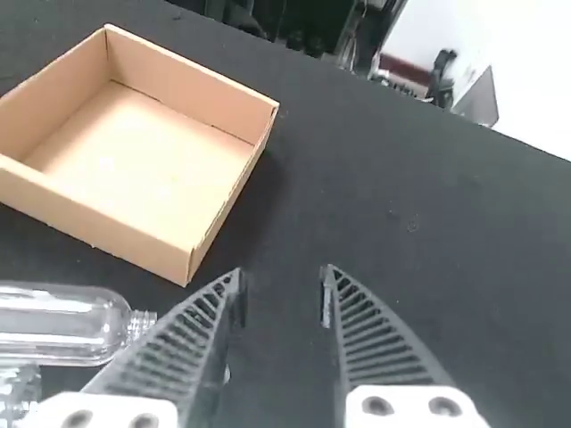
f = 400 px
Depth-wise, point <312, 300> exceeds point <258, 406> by 4.0 cm.
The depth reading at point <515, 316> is 31.1 cm.
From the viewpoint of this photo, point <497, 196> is 37.4 cm away.
